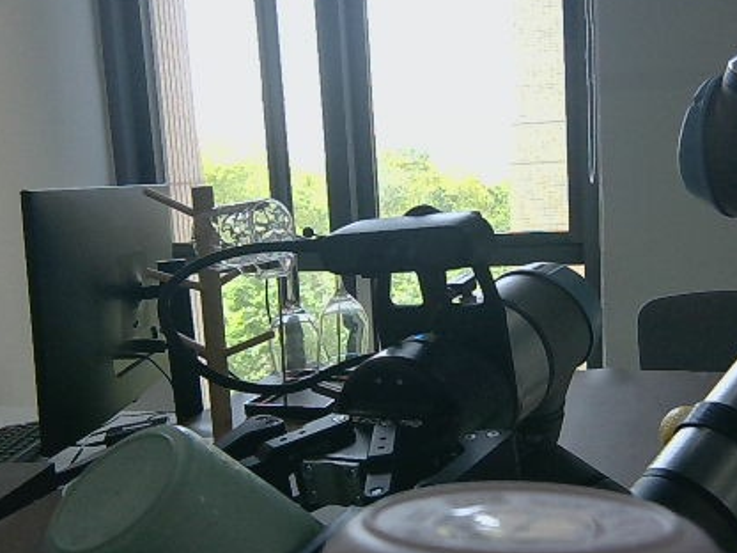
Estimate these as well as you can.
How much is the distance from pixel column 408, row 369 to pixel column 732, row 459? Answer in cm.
18.9 cm
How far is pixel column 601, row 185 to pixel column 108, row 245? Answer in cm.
156.6 cm
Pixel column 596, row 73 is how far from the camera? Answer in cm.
232.4 cm
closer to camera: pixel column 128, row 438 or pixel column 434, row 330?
Pixel column 128, row 438
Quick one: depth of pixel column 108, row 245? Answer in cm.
122.7 cm
